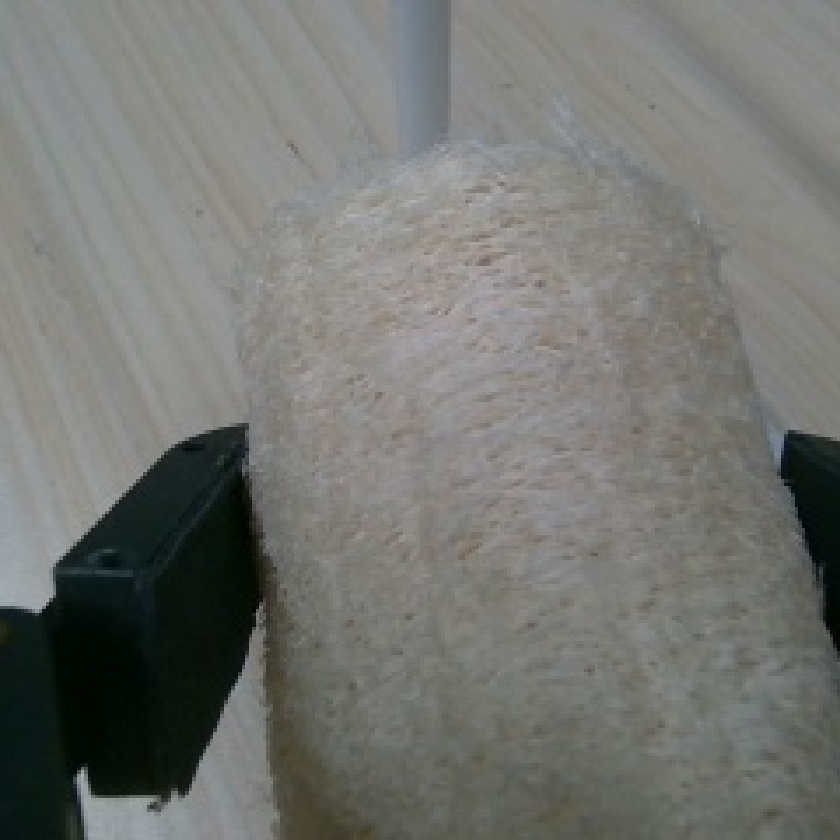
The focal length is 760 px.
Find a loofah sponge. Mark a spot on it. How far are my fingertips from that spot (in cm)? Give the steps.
Where the fingertips would meet: pixel (503, 464), depth ≈ 11.2 cm
Loofah sponge: pixel (509, 509), depth ≈ 6.8 cm
Ahead = object depth − fingertip depth = 6.8 − 11.2 = -4.4 cm
Right of the fingertips ≈ -0.3 cm
Down from the fingertips ≈ 0.1 cm
Straight-line distance = √(ahead² + right² + down²) = √((-4.4)² + (-0.3)² + 0.1²) = 4.4 cm
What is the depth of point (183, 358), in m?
0.15
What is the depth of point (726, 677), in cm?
6.4
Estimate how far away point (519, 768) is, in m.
0.06
